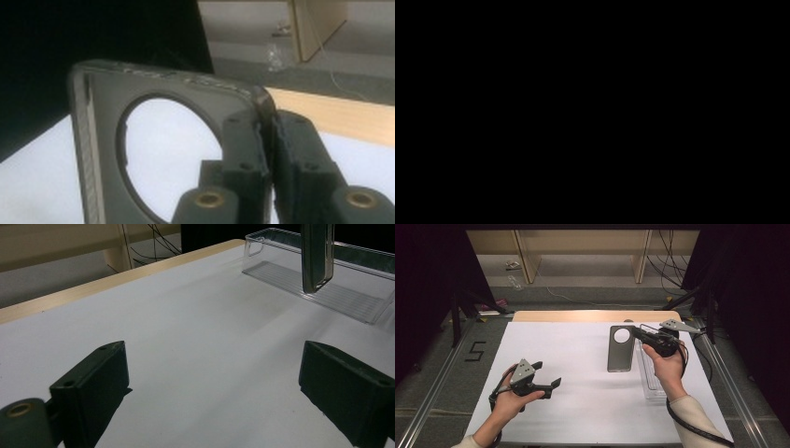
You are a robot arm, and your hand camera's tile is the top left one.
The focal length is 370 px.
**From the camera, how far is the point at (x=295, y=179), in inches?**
3.0 in.

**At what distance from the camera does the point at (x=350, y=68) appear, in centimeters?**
174.3 cm.

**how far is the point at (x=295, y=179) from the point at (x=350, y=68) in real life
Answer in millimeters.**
1835 mm.

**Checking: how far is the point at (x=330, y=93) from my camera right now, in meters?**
1.618 m.

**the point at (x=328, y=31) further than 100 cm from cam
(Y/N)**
Y.

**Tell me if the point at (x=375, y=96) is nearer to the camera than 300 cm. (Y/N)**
Y.

